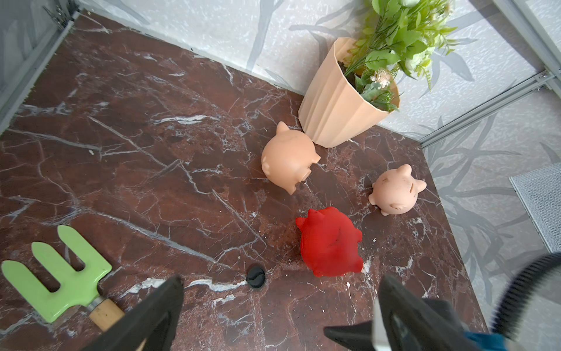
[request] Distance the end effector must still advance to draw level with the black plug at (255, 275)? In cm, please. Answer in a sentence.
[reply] Along the gripper's pointing direction, the black plug at (255, 275) lies ahead of the fingertips by 17.1 centimeters.
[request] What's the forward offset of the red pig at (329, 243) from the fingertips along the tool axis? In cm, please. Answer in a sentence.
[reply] The remaining forward travel before the fingers are even with the red pig at (329, 243) is 18.5 centimeters.
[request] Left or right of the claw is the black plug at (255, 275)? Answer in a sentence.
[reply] To center on the black plug at (255, 275), the arm must translate left.
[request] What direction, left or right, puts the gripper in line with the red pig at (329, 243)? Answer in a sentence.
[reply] Relative to the gripper, the red pig at (329, 243) is on the right.
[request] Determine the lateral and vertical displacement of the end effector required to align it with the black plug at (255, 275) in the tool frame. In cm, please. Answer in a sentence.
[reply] The gripper should go 4.1 centimeters to the left and 21.6 centimeters down.
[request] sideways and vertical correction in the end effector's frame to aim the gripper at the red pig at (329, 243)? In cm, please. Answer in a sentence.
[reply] The gripper should go 8.6 centimeters to the right and 15.9 centimeters down.
